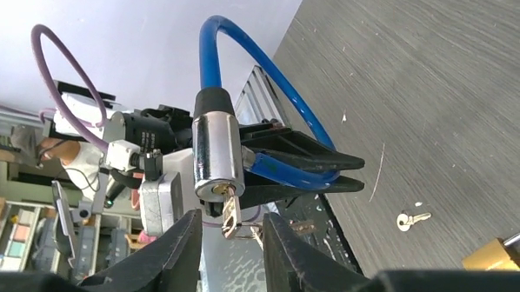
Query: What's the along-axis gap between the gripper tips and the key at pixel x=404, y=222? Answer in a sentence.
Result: Along the tool axis, the key at pixel x=404, y=222 sits beyond the tool tip by 132 millimetres.
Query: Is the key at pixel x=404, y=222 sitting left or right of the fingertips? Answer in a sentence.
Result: To center on the key at pixel x=404, y=222, the arm must translate right.
